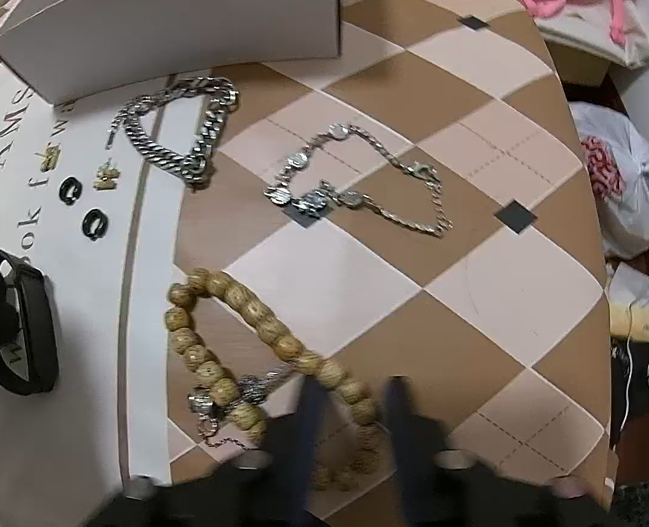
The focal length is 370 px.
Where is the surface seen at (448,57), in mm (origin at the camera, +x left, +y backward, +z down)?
(-59, -159, -103)

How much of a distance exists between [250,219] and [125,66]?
0.381ft

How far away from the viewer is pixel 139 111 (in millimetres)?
163

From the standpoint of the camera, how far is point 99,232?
0.146 meters

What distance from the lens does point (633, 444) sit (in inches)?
17.69

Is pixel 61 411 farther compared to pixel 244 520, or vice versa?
pixel 61 411

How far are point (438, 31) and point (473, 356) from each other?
0.533 feet

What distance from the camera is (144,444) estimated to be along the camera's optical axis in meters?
0.124

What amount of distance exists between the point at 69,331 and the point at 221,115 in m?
0.118

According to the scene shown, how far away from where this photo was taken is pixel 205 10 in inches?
5.03

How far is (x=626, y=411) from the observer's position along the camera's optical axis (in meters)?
0.460

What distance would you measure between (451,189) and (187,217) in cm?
10.7

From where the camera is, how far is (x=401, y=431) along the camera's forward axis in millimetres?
90

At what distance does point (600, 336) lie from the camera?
121mm

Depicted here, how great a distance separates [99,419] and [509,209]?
19.1 cm

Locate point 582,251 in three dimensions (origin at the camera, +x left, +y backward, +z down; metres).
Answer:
(-0.108, -0.130, -0.007)

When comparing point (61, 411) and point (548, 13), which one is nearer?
point (61, 411)

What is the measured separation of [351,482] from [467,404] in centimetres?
5.1

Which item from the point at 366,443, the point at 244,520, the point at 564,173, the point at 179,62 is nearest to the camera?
the point at 244,520

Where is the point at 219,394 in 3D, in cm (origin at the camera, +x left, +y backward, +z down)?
(3.9, -12.7, 4.7)

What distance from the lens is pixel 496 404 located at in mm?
119

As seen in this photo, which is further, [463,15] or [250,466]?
[463,15]

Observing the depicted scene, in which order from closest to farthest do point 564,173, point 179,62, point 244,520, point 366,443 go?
1. point 244,520
2. point 366,443
3. point 564,173
4. point 179,62
